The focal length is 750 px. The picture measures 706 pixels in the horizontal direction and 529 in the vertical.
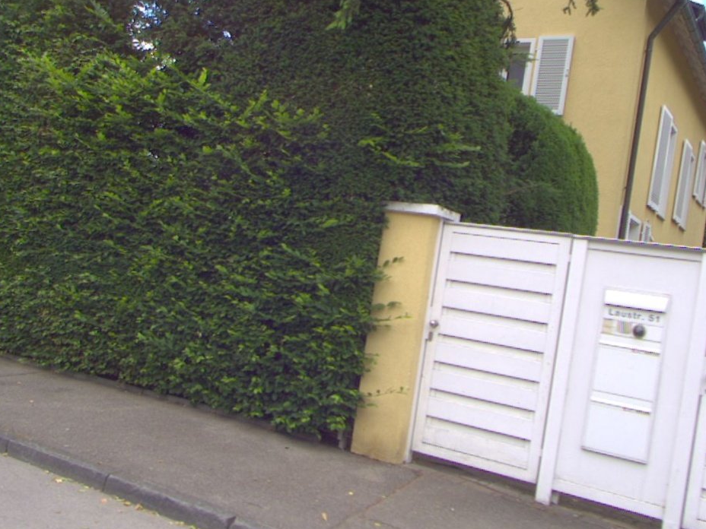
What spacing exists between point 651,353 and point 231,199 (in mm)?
3588

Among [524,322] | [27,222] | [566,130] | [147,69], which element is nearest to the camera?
[524,322]

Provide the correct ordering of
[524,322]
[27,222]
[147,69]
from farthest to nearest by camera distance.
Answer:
[27,222], [147,69], [524,322]

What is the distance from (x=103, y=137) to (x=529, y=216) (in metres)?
4.46

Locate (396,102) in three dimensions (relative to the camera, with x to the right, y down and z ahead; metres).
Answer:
(0.34, -1.22, 5.97)

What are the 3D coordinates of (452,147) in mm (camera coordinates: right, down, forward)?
(789, -906, 6081)

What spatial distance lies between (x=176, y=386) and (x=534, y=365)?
3336 mm

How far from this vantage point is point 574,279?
561 cm

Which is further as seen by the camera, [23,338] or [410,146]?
[23,338]

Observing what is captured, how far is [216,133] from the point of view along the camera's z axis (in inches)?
260

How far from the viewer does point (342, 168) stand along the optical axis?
20.2 feet

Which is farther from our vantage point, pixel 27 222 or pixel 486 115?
pixel 27 222

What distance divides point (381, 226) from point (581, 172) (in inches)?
141

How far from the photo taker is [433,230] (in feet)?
19.6

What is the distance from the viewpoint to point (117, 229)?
725 centimetres

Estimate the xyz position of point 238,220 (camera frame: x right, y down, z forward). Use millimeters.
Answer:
(-1008, -375, 6527)

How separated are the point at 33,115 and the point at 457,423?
5.42m

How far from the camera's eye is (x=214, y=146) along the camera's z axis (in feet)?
21.9

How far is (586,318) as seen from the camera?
18.3 ft

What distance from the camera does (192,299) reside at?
6.77 meters

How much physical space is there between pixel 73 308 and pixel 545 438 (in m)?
4.81

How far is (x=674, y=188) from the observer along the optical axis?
16680 mm

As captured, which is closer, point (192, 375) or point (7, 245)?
point (192, 375)
